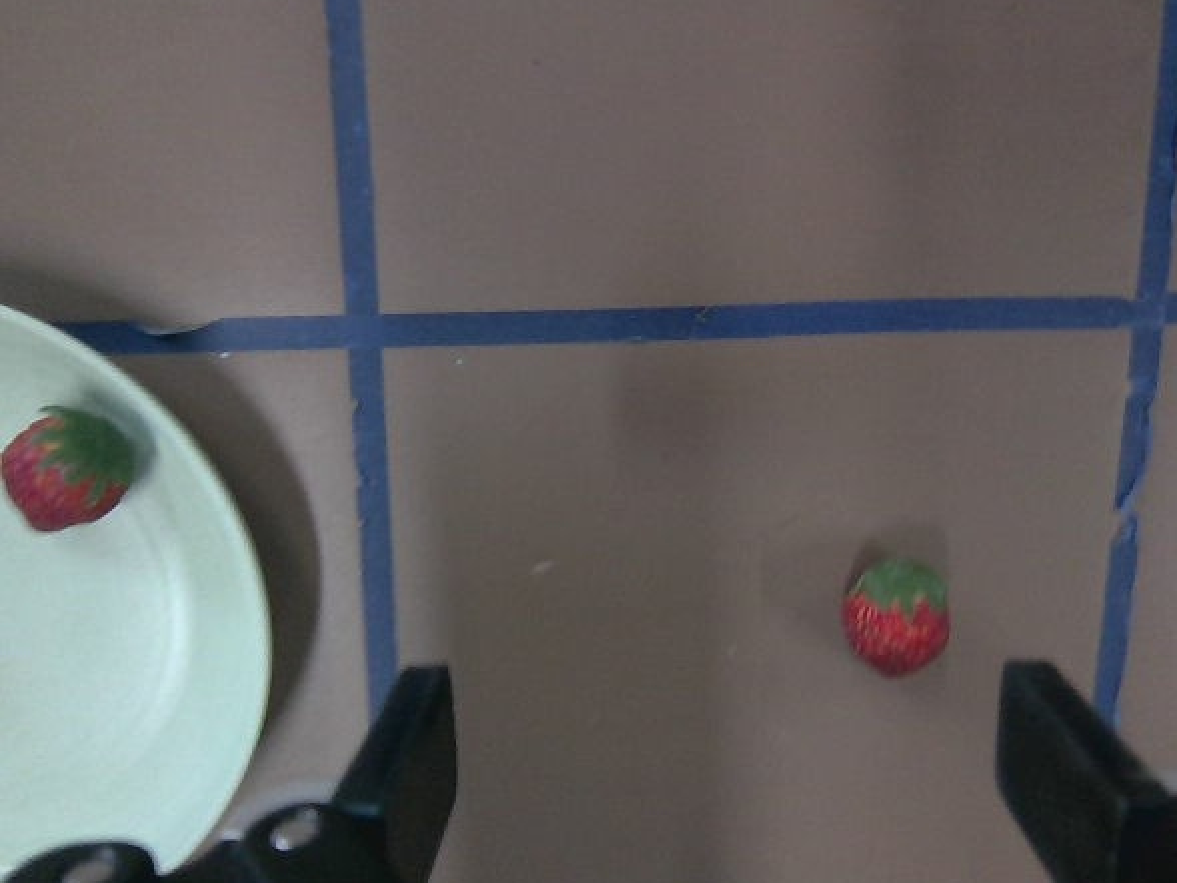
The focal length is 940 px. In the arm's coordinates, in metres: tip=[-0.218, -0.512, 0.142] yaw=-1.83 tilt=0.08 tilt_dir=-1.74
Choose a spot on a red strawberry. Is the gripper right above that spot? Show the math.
Red strawberry: at (69, 463)
Where the gripper would land: (670, 499)
Error right in the image: about -0.163 m
Error up in the image: about 0.022 m
Image right, in the arm's axes = (cos(yaw), sin(yaw)) = (cos(-1.83), sin(-1.83)) = (-0.256, -0.967)
Image up, in the arm's axes = (-sin(yaw), cos(yaw)) = (0.967, -0.256)
Move = error right * image right + error up * image up = -0.163 * (-0.256, -0.967) + 0.022 * (0.967, -0.256) = (0.063, 0.152) m
Goal = tip + move = (-0.218, -0.512) + (0.063, 0.152) = (-0.155, -0.360) m
Length of the move = sqrt(0.063^2 + 0.152^2) = 0.165 m
Lined up (within 0.02 m)? 0.165 >= 0.02, so no
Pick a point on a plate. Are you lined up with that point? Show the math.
Plate: at (135, 631)
Where the gripper would land: (670, 499)
Error right in the image: about -0.163 m
Error up in the image: about -0.034 m
Image right, in the arm's axes = (cos(yaw), sin(yaw)) = (cos(-1.83), sin(-1.83)) = (-0.256, -0.967)
Image up, in the arm's axes = (-sin(yaw), cos(yaw)) = (0.967, -0.256)
Move = error right * image right + error up * image up = -0.163 * (-0.256, -0.967) + (-0.034) * (0.967, -0.256) = (0.009, 0.166) m
Goal = tip + move = (-0.218, -0.512) + (0.009, 0.166) = (-0.209, -0.346) m
Length of the move = sqrt(0.009^2 + 0.166^2) = 0.166 m
Lined up (within 0.02 m)? 0.166 >= 0.02, so no
